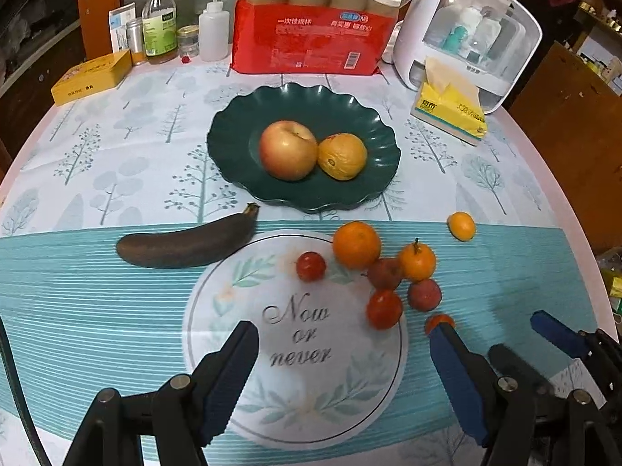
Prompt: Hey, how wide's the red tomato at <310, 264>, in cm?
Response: 2.6 cm

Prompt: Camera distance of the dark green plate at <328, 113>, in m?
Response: 0.377 m

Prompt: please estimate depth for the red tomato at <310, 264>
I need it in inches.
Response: 9.6 in

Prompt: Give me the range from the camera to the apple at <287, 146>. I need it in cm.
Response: 25.6 cm

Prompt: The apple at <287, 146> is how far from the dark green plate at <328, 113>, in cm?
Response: 16.1 cm

